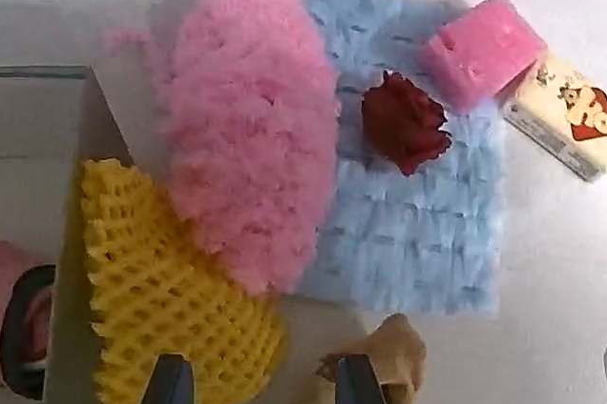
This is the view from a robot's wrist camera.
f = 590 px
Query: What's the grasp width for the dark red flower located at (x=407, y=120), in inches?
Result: 1.9 in
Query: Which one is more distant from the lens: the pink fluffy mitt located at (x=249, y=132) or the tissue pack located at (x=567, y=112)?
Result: the tissue pack
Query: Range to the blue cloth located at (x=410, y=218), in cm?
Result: 30.6 cm
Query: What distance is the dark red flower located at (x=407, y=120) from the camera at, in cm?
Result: 27.9 cm
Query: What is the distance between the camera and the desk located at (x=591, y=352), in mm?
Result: 290 mm
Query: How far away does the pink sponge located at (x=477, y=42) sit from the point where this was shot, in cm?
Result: 30.7 cm
